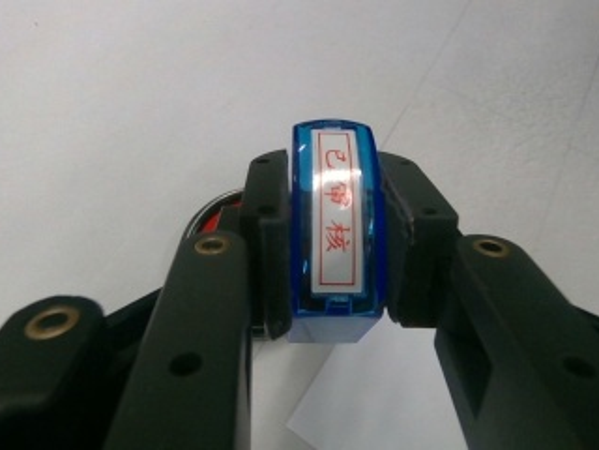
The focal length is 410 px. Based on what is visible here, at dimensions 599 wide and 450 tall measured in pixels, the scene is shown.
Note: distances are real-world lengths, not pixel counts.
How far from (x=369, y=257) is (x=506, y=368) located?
0.125 ft

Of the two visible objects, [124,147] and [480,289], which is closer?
[480,289]

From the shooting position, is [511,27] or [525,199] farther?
[511,27]

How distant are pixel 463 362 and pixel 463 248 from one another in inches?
0.85

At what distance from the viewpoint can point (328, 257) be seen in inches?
3.57

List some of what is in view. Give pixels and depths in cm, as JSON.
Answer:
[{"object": "blue stamp", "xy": [336, 229], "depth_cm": 9.1}, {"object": "paper", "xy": [364, 402], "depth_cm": 16.4}]

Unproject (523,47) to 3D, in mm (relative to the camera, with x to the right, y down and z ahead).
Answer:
(147, -116, 265)

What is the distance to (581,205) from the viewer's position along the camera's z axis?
21.3cm

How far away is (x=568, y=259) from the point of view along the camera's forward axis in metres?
0.198

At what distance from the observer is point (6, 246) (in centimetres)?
18.4

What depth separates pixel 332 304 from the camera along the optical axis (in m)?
0.093

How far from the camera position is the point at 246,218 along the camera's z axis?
84 millimetres

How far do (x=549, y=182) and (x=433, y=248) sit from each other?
0.175 metres

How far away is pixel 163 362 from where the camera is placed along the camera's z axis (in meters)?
0.054

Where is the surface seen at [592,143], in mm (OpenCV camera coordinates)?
(169, -47, 232)

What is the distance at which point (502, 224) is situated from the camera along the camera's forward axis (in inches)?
8.06

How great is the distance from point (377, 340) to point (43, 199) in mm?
170

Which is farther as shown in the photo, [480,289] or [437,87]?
[437,87]
